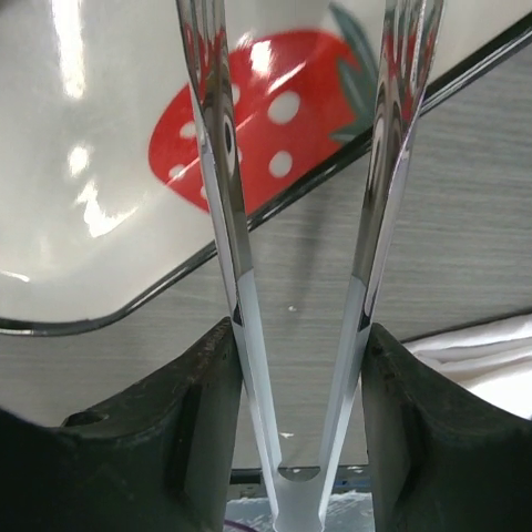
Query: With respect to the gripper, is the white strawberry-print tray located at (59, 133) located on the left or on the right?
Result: left
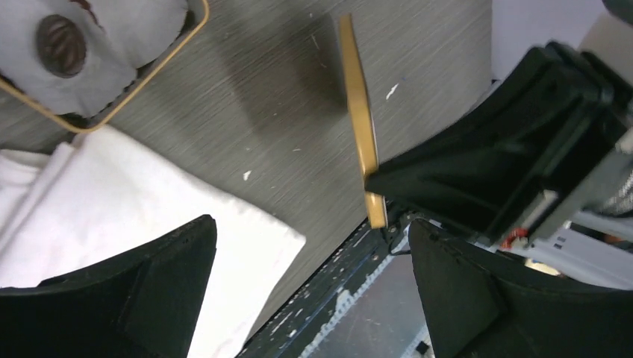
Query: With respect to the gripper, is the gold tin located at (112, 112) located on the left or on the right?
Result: left
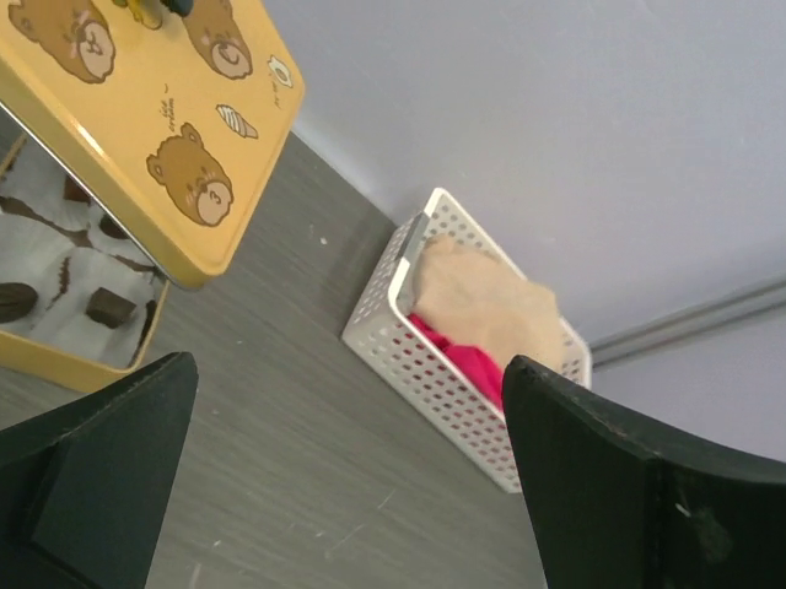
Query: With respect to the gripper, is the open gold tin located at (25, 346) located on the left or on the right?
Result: left
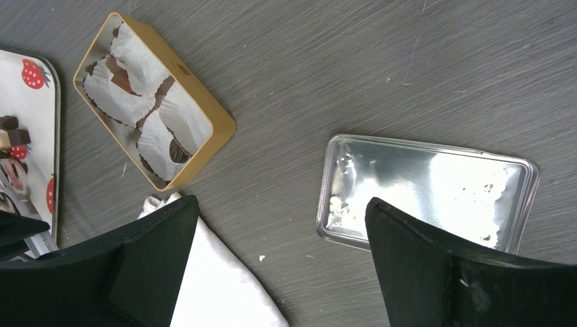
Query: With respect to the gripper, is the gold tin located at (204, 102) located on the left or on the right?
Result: left
